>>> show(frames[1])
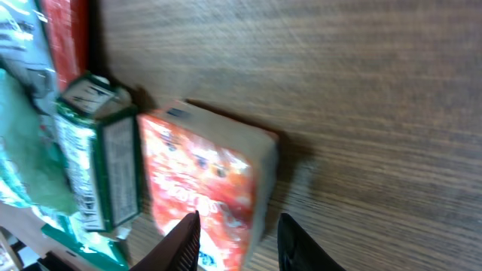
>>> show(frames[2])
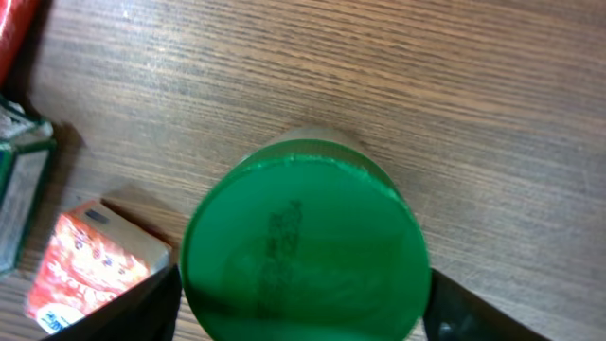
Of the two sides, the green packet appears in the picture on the left.
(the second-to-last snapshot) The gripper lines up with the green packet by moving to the left.
